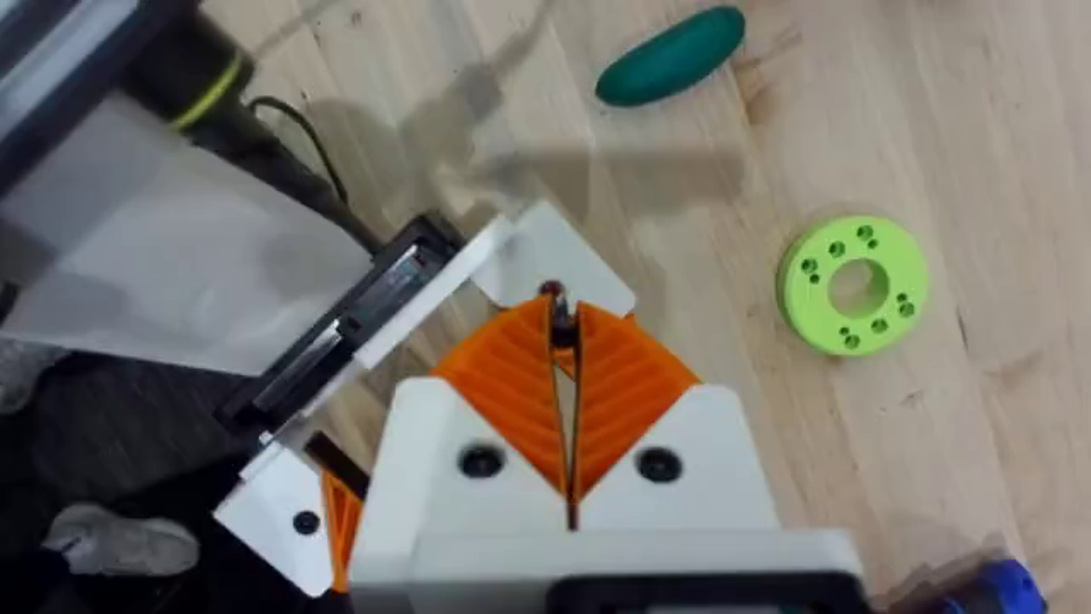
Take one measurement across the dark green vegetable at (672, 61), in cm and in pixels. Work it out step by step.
Physical span ≈ 3.4 cm
Opposite edges: (658, 35), (688, 88)
Span in pixels = √((688 - 658)² + (88 - 35)²) = 61 px
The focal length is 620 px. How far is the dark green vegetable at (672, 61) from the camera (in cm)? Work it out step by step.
Depth = focal length · physical span / span in pixels = 620 · 3.4 / 61 = 34.6 cm
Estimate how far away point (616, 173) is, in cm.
39.0
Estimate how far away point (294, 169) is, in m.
0.225
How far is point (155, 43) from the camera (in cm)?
10.2
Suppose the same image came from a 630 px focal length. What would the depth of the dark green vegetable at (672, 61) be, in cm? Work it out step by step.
Depth = focal length · physical span / span in pixels = 630 · 3.4 / 61 = 35.1 cm
